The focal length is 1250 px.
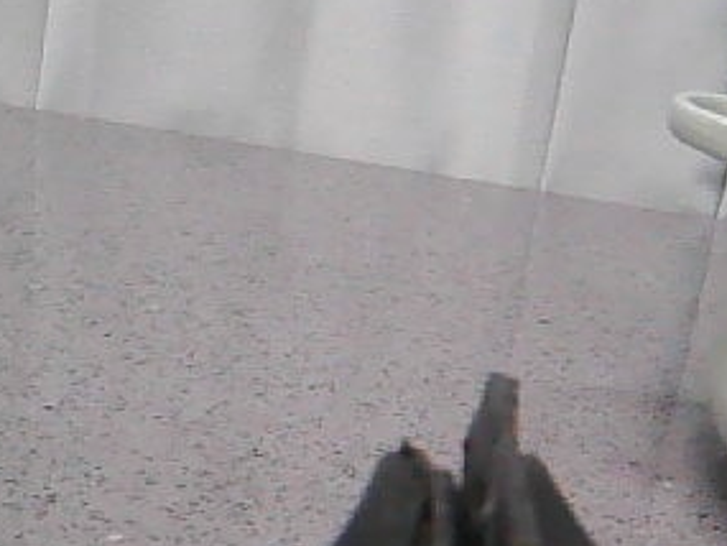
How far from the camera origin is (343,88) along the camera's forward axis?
779 millimetres

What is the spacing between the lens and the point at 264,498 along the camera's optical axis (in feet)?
1.17

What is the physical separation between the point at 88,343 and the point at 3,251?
10.5 cm

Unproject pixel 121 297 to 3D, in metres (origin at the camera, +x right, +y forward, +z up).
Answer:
(-0.094, 0.500, -0.009)

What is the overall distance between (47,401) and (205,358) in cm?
6.6

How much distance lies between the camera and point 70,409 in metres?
0.40

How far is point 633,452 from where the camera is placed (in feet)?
1.37

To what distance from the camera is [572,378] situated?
480mm

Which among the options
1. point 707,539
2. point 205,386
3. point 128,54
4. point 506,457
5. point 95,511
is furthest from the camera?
point 128,54

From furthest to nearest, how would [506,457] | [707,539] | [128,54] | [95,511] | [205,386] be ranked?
[128,54] > [205,386] > [707,539] > [95,511] > [506,457]

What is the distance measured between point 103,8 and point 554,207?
29.7 centimetres

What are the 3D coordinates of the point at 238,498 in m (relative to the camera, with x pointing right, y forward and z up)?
(-0.035, 0.355, -0.063)

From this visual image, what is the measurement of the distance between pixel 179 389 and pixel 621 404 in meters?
0.16

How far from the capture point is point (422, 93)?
0.78 m

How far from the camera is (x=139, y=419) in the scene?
0.40 metres

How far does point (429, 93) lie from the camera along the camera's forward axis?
0.78 metres

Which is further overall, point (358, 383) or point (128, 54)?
point (128, 54)

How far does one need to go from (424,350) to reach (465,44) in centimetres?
32.9

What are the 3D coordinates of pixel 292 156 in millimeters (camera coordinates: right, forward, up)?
(-44, 775, 71)

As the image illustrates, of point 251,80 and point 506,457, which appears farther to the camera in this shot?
point 251,80

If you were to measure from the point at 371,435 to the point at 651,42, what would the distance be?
43.3 cm

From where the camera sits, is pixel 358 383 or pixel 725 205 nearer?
pixel 358 383

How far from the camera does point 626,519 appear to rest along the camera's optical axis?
1.218 ft
